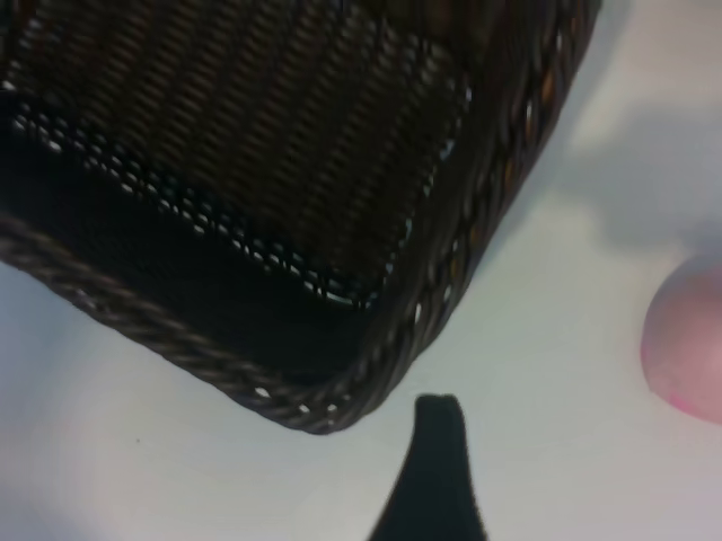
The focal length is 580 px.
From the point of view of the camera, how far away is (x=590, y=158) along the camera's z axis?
303mm

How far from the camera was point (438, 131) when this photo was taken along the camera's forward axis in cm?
30.4

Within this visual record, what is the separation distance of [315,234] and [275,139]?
0.059 meters

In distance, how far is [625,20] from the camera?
30.3 cm

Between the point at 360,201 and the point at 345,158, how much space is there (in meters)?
0.025

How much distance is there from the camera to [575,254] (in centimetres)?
30.3

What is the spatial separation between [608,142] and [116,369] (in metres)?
0.306

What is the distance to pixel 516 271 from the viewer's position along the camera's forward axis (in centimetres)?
30.8

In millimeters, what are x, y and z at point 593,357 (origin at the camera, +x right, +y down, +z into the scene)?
(118, 52, 301)

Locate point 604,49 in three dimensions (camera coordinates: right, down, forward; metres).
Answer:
(0.125, -0.109, 0.304)

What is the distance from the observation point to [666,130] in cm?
29.8

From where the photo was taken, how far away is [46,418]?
0.354 m

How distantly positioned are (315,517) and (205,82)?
250mm

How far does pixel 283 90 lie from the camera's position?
0.323 meters

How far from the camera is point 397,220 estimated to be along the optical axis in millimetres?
304

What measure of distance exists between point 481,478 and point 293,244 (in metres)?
0.159

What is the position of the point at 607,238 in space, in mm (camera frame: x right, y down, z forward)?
(126, -10, 301)
